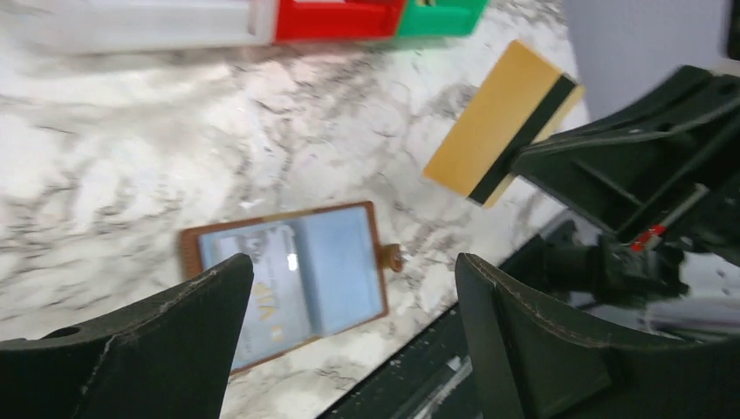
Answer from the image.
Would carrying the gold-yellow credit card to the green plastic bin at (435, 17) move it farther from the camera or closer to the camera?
Farther.
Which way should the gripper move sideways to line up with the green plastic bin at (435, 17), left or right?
Right.
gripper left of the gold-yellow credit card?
Yep.
